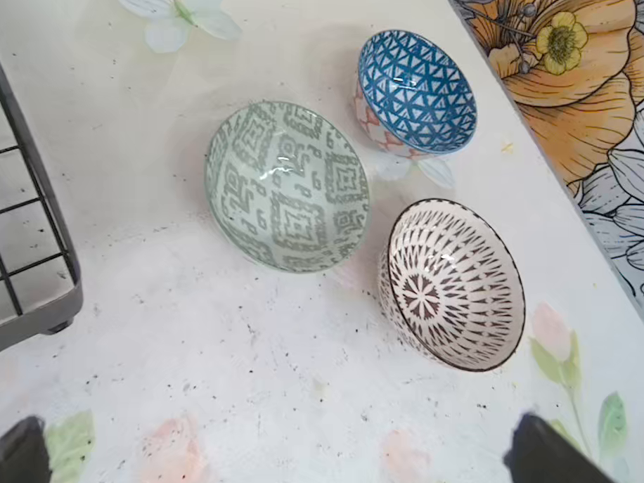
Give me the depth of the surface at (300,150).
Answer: Around 36.6 centimeters.
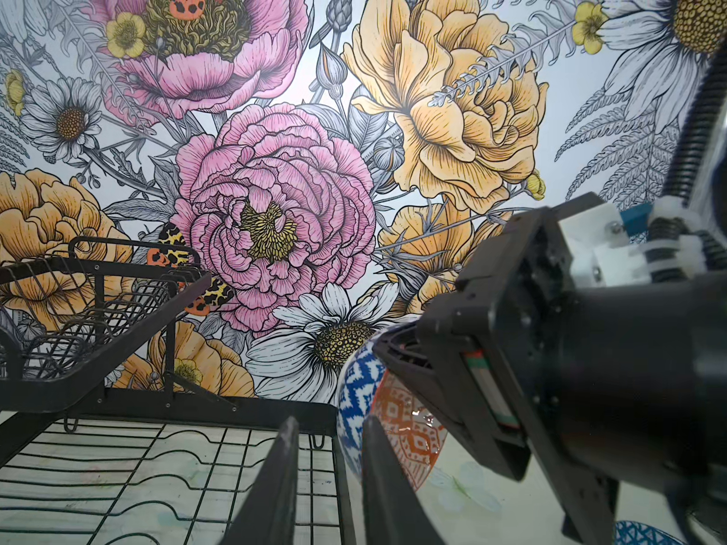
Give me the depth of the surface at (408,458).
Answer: Around 22.7 centimeters.
